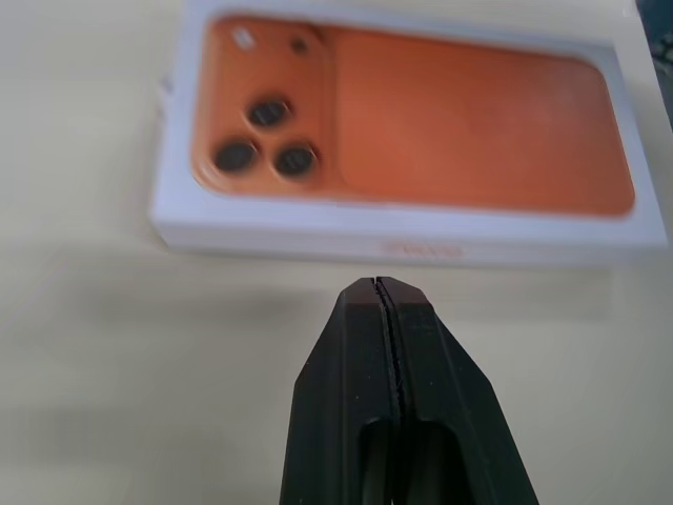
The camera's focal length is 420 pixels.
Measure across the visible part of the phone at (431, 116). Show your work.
Real size ≈ 15.2 cm
Endpoints: (198, 102), (617, 128)
Size in pixels = √((617 − 198)² + (128 − 102)²) = 420 px
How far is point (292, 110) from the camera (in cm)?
13.6
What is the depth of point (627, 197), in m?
0.148
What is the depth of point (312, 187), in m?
0.131
